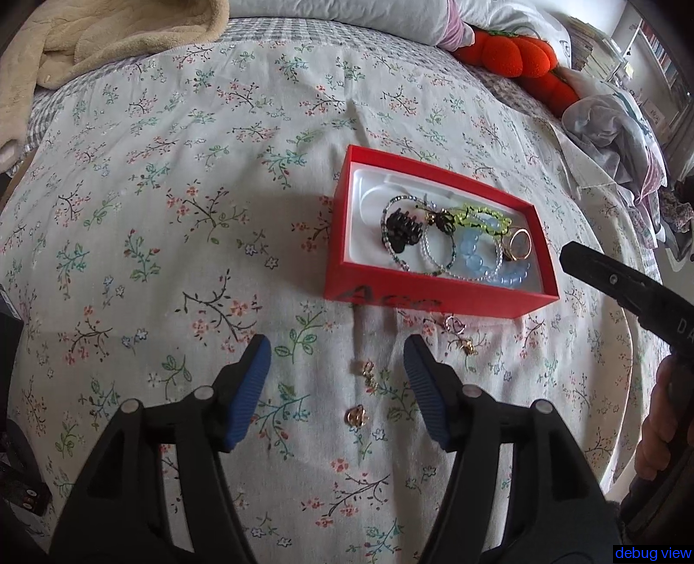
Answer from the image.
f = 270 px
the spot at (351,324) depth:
18 centimeters
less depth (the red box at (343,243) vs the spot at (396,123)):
the red box at (343,243)
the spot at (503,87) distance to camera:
46 centimeters
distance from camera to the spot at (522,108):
41 centimeters
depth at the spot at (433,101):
32 centimeters
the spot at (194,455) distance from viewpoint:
5 centimeters
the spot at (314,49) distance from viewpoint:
28 centimeters
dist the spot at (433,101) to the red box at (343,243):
34 centimeters
